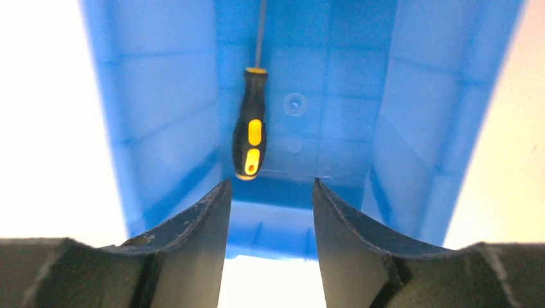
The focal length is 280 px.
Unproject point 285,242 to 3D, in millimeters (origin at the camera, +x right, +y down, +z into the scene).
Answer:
(8, 70, 218)

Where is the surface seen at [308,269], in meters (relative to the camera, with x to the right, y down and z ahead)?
(0.034, 0.118, 0.280)

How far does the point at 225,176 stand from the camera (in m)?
0.249

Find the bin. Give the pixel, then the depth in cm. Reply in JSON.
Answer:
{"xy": [418, 115], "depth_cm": 14.2}

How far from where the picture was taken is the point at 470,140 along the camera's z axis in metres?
0.105

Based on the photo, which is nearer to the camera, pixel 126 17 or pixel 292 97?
pixel 126 17

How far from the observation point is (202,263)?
88 mm

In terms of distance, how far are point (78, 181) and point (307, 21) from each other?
271mm

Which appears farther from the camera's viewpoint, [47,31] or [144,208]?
[47,31]

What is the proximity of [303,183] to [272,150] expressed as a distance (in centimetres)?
4.0

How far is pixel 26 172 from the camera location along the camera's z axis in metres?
0.288

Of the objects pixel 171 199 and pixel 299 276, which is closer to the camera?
pixel 171 199

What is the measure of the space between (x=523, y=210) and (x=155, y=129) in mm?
283

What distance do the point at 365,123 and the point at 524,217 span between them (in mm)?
155

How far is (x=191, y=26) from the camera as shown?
173 millimetres

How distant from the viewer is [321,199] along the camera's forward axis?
0.121 meters

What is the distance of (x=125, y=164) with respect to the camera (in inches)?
5.27

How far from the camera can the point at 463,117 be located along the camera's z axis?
10.3 centimetres
